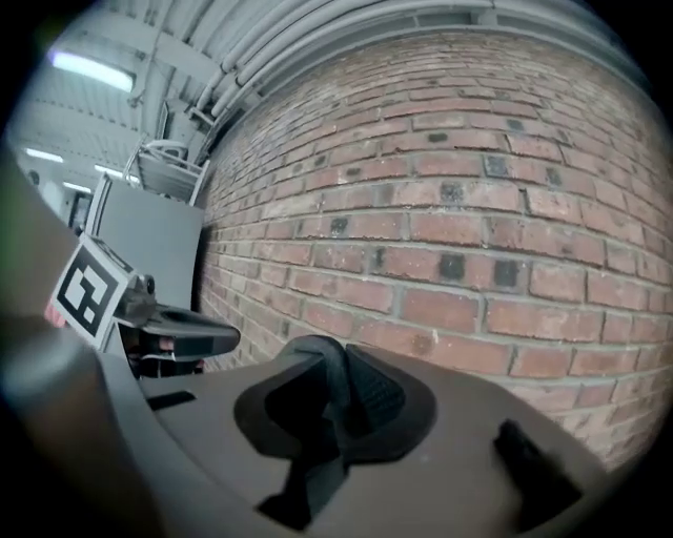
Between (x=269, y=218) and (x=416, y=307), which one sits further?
(x=269, y=218)

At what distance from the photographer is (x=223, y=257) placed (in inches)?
22.78

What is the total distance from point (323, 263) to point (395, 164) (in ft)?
0.772

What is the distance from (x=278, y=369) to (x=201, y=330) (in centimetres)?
12.3

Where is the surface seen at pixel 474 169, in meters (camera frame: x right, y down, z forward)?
(0.218, -0.162, 0.186)

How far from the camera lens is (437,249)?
0.694 feet

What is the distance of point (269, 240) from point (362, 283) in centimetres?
29.3

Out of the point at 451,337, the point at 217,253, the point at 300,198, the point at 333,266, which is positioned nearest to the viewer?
the point at 451,337

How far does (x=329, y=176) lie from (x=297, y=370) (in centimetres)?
37.0

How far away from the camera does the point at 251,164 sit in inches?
22.62

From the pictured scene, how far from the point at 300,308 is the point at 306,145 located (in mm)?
455

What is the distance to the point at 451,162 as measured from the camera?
0.673 feet

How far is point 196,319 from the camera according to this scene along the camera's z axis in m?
0.154

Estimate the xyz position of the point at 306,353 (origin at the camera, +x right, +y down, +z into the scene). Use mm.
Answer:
(-22, 56, 97)

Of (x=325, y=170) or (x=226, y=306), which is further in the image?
(x=226, y=306)

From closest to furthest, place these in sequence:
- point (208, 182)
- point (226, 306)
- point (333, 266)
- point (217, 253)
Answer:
point (333, 266) < point (226, 306) < point (217, 253) < point (208, 182)

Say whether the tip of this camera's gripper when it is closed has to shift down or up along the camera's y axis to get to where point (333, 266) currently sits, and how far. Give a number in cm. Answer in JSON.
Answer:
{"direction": "up", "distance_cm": 5.9}

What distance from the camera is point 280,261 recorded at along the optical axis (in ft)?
1.238

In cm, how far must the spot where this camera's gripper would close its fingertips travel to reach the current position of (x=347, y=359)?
1.6

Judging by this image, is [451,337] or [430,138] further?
[430,138]

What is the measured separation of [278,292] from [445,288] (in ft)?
1.131

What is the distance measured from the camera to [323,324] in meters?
0.295

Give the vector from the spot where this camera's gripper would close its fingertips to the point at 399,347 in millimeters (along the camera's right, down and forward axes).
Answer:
(98, 67, 116)

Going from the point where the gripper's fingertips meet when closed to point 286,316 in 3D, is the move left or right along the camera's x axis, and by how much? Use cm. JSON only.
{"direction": "left", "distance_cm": 11.6}

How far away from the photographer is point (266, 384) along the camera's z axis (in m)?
0.055

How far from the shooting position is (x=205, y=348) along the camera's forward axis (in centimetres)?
12.1

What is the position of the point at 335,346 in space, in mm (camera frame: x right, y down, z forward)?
(-3, 52, 101)
